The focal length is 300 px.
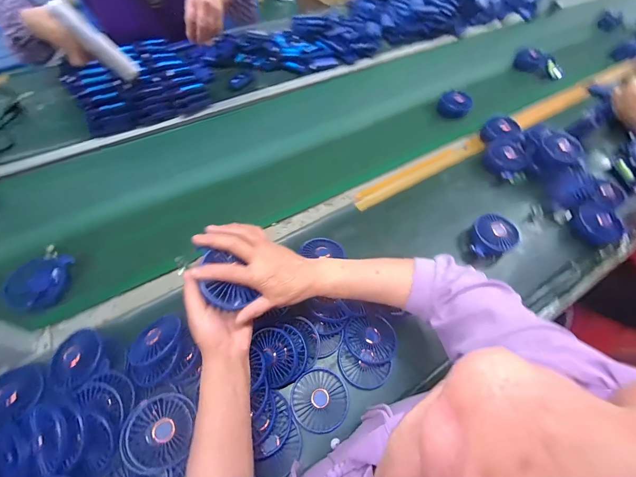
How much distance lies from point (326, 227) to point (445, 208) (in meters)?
0.302

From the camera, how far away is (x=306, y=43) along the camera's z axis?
972mm

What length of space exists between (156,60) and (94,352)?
809 mm

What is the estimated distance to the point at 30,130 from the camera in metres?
0.736

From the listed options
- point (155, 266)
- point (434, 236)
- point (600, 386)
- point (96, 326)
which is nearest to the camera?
point (600, 386)

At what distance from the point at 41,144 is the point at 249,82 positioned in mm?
562

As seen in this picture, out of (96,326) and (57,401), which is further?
(96,326)

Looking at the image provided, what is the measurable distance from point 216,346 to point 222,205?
40.4 cm

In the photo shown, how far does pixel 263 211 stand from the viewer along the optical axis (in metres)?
0.748

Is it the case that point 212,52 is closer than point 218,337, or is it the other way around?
point 218,337

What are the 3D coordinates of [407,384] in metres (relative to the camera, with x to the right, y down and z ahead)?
(0.148, 0.244, 0.496)

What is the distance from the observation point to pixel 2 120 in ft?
2.247

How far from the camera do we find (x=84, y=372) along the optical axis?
1.447ft

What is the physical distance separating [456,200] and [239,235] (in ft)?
1.769

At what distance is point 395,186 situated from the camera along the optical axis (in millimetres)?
692

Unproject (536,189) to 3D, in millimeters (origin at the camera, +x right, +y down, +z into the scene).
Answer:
(497, -110, 689)

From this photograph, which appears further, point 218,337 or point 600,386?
point 218,337

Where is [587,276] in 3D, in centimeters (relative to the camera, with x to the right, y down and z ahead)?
(54.6, 7.8, 61.0)

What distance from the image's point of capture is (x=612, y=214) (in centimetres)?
63.1

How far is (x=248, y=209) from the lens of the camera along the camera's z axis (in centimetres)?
72.7

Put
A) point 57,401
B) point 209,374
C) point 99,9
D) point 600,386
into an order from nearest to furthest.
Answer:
1. point 600,386
2. point 209,374
3. point 57,401
4. point 99,9

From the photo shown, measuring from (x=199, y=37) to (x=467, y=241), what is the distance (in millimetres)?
761

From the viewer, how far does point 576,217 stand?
2.129 feet
